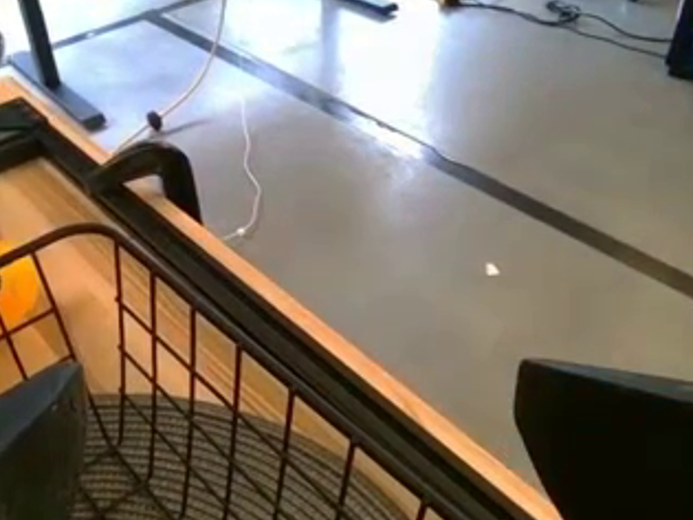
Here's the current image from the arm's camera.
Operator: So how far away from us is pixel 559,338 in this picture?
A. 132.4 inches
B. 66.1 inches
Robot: B
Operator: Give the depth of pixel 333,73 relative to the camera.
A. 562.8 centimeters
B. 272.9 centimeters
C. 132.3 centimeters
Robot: B
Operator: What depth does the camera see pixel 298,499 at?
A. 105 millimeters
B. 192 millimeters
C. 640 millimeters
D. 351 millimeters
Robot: D
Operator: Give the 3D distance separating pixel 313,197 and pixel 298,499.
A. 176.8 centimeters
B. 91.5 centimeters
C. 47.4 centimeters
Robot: A
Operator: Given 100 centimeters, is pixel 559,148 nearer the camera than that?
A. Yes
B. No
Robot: B
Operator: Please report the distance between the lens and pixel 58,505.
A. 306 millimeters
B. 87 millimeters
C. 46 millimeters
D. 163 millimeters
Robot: B
